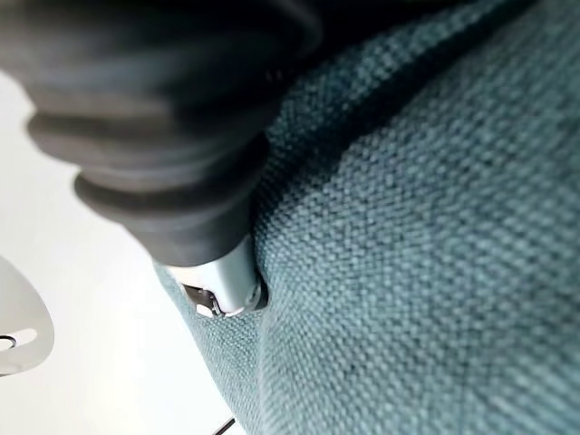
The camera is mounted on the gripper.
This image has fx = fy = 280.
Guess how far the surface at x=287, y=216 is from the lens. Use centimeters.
6.7
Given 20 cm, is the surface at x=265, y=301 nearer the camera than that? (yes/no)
yes
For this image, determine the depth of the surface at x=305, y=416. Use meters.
0.067
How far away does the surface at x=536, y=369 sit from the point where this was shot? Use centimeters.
3.9
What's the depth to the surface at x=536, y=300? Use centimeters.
4.0
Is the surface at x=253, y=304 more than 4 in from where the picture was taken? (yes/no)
no
